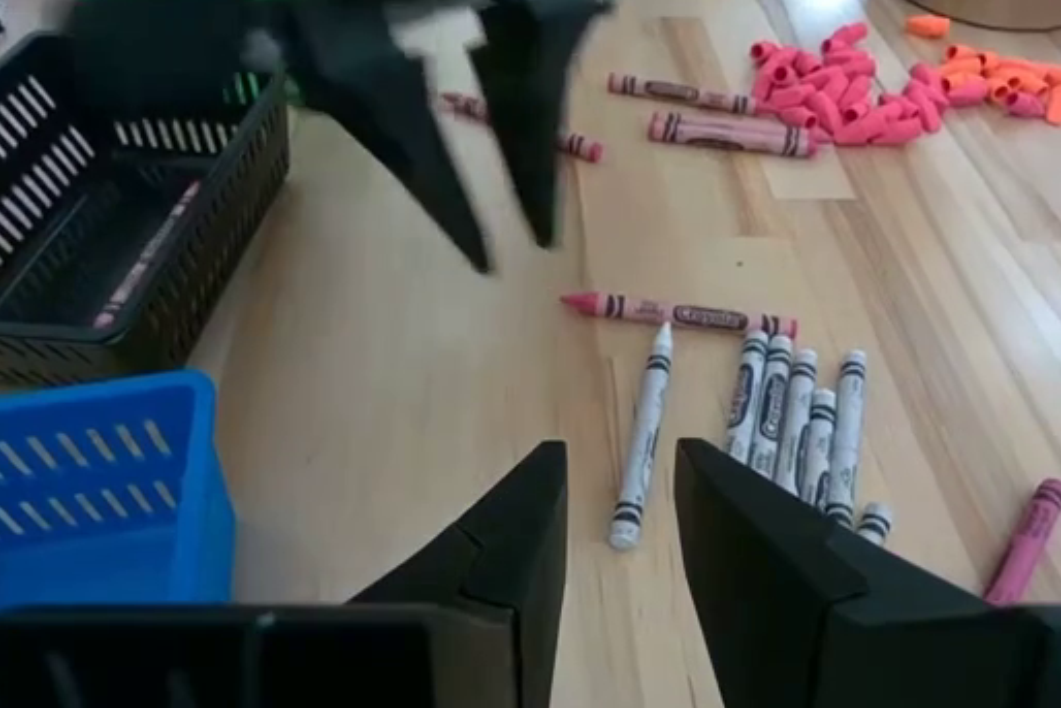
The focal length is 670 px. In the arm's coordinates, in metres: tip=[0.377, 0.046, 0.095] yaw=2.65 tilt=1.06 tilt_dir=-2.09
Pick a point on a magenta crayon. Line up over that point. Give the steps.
Magenta crayon: at (1045, 508)
Spot straight below the gripper: (585, 651)
Offset right in the image ≈ 0.150 m
Offset up in the image ≈ 0.043 m
Image right, in the arm's axes = (cos(yaw), sin(yaw)) = (cos(2.65), sin(2.65)) = (-0.882, 0.472)
Image up, in the arm's axes = (-sin(yaw), cos(yaw)) = (-0.472, -0.882)
Move = offset right * image right + offset up * image up = 0.150 * (-0.882, 0.472) + 0.043 * (-0.472, -0.882) = (-0.153, 0.033) m
Goal = tip + move = (0.377, 0.046) + (-0.153, 0.033) = (0.224, 0.079) m
Distance to move = sqrt((-0.153)^2 + 0.033^2) = 0.157 m
Already lined up (within 0.02 m)? 0.157 >= 0.02, so no
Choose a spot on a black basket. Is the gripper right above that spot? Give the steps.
Black basket: at (48, 178)
Spot straight below the gripper: (585, 651)
Offset right in the image ≈ -0.223 m
Offset up in the image ≈ 0.175 m
Image right, in the arm's axes = (cos(yaw), sin(yaw)) = (cos(2.65), sin(2.65)) = (-0.882, 0.472)
Image up, in the arm's axes = (-sin(yaw), cos(yaw)) = (-0.472, -0.882)
Move = offset right * image right + offset up * image up = -0.223 * (-0.882, 0.472) + 0.175 * (-0.472, -0.882) = (0.114, -0.260) m
Goal = tip + move = (0.377, 0.046) + (0.114, -0.260) = (0.491, -0.214) m
Distance to move = sqrt(0.114^2 + (-0.260)^2) = 0.284 m
Lined up (within 0.02 m)? 0.284 >= 0.02, so no
